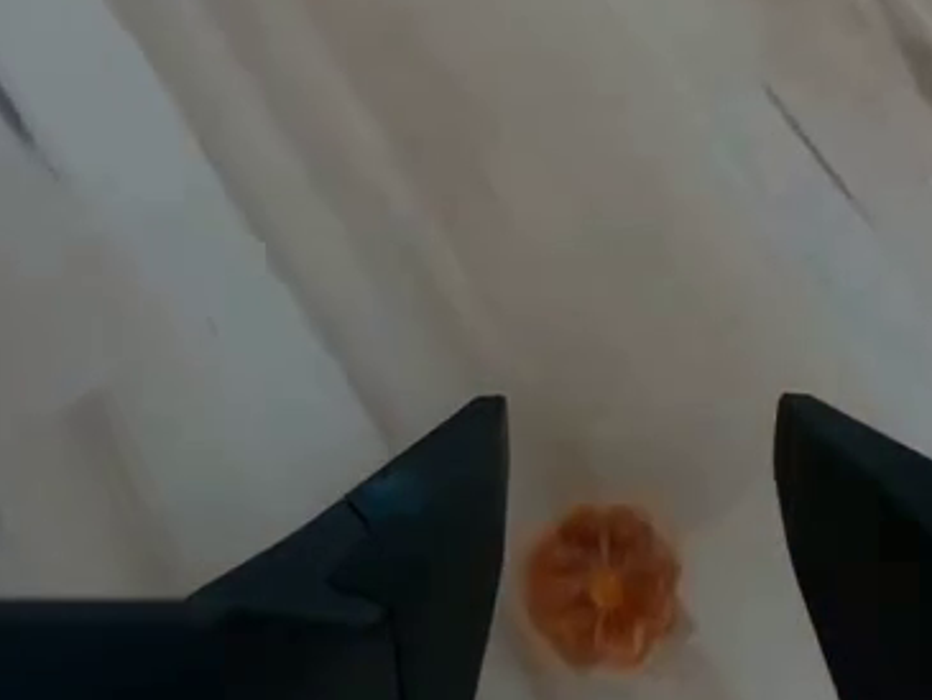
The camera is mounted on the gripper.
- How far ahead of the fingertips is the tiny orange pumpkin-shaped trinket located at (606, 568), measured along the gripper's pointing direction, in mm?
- 7 mm or so.
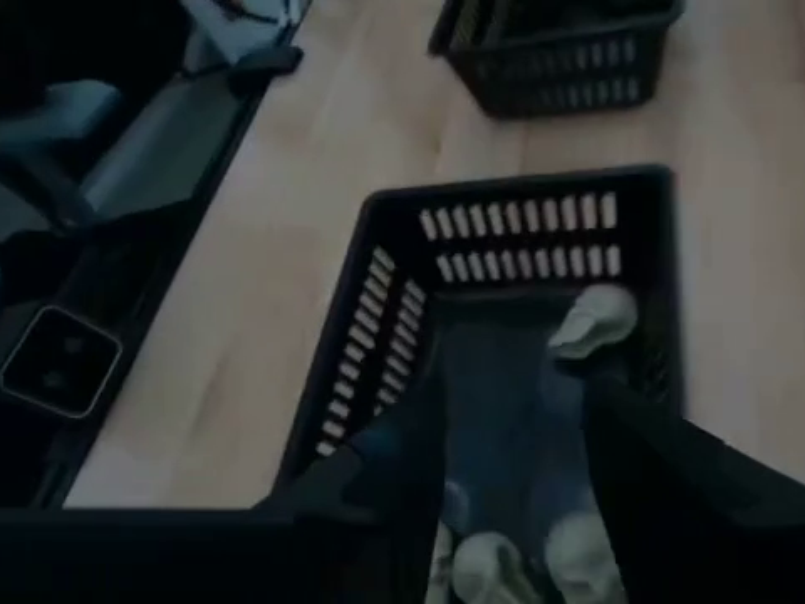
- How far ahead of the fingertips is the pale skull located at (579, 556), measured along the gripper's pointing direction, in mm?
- 19 mm or so.
